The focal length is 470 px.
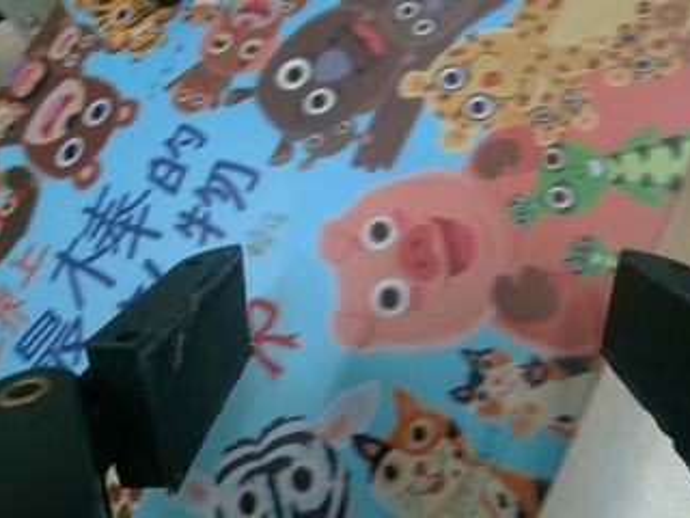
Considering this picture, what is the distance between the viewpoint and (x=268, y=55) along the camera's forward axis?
0.18 m

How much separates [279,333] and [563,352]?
0.255 feet

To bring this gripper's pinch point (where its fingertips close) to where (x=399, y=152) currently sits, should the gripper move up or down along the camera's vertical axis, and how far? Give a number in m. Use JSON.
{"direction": "up", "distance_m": 0.042}

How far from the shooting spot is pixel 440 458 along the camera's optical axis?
0.11 metres

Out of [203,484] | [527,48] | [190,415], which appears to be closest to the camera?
[190,415]

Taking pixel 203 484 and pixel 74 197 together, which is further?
pixel 74 197

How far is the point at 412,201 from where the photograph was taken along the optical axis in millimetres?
140

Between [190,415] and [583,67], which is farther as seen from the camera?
[583,67]

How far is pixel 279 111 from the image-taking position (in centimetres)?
17.2

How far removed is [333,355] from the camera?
13.0 cm

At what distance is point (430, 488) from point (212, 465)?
58mm

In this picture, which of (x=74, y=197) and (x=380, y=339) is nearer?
(x=380, y=339)

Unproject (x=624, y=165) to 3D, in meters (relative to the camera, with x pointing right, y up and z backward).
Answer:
(0.078, 0.026, -0.124)

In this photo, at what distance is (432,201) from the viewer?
0.14 m

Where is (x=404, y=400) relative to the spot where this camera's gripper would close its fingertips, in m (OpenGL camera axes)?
(-0.004, -0.029, -0.008)

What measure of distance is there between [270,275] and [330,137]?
5.2cm

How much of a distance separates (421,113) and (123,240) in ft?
0.38

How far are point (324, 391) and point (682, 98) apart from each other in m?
0.13

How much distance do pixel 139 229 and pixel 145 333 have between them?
0.12m

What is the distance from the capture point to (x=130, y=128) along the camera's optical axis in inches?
7.72

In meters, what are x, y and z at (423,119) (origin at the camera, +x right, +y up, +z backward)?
(0.026, 0.045, -0.150)

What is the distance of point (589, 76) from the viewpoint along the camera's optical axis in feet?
0.45

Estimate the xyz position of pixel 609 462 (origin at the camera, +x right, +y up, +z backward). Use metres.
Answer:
(0.083, -0.064, -0.140)

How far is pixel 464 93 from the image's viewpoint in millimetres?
149

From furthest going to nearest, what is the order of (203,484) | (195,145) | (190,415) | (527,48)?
1. (195,145)
2. (527,48)
3. (203,484)
4. (190,415)

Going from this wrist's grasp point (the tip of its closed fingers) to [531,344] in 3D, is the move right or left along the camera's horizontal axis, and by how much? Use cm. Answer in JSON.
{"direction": "right", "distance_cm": 2.8}

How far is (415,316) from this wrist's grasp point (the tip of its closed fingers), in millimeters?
17
